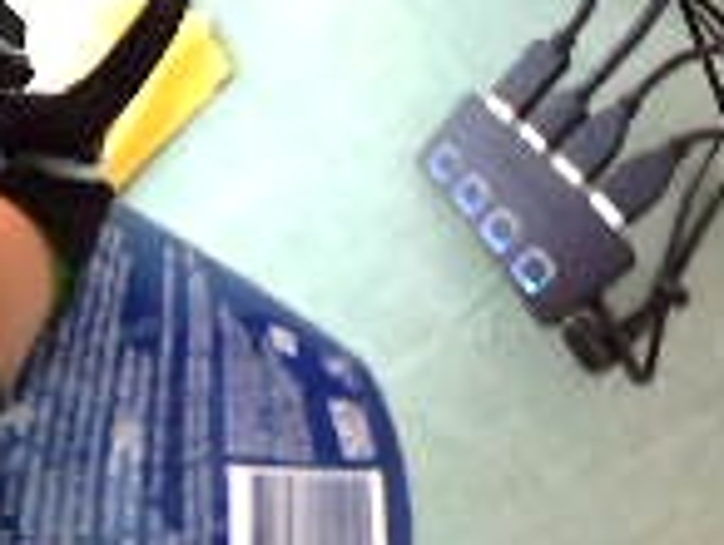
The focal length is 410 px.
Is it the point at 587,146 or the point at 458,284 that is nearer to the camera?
the point at 587,146

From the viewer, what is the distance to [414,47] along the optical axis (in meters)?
0.18

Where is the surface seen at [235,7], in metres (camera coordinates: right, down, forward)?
(-0.086, -0.185, 0.234)

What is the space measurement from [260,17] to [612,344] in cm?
26.1

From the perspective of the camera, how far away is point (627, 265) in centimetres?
10.6

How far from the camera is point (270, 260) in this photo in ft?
0.66

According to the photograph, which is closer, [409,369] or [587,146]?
[587,146]

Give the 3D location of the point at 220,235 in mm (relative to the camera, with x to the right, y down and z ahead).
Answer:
(-77, -20, 213)

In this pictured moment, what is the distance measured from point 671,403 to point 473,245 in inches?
4.35

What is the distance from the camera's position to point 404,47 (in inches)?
7.11

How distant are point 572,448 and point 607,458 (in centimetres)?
1.7

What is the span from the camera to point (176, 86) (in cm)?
22.5

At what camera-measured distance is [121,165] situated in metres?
0.24

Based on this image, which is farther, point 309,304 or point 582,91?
point 309,304

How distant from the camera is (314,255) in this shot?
0.627ft

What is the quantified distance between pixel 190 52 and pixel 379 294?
0.20 meters

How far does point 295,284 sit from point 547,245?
0.12 metres

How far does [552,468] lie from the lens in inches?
5.65

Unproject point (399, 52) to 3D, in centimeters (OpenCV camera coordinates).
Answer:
(2.0, -10.8, 18.1)

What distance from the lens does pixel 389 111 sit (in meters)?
0.18

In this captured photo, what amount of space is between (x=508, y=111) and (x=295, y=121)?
4.51 inches
